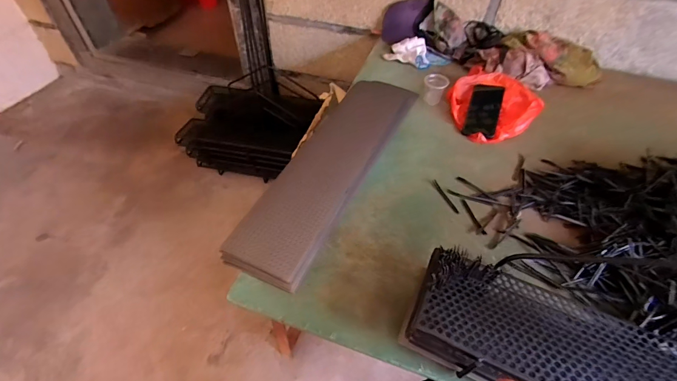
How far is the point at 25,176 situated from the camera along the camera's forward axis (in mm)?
1472

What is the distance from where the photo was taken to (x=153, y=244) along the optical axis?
126.3 centimetres

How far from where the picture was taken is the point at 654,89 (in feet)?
2.616

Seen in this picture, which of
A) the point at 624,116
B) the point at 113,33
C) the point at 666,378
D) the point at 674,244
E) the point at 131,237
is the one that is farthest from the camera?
the point at 113,33

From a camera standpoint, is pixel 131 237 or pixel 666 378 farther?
pixel 131 237

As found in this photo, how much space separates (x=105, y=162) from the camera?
4.971ft

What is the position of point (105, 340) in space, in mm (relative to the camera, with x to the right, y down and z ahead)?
(-724, 467, 1059)

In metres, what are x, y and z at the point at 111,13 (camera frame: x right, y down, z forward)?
(-1.146, -0.895, 1.718)

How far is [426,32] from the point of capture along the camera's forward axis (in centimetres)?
106.3

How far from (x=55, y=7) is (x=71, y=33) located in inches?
4.65

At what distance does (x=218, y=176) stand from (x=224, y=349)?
2.372ft

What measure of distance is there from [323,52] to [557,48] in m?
0.777

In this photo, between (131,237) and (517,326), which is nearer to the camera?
(517,326)

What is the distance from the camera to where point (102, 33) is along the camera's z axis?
1.728 meters

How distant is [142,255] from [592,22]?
157.6 cm

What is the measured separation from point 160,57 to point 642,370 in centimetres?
203.4

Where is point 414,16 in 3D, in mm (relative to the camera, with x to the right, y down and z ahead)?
(238, -549, 1072)

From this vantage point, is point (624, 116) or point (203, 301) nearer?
point (624, 116)

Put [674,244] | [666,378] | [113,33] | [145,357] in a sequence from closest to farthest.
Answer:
[666,378] < [674,244] < [145,357] < [113,33]

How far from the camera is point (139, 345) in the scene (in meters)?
1.036

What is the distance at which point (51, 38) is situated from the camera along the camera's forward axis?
70.69 inches

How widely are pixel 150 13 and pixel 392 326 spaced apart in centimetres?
221.4

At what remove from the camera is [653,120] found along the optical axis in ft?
2.518
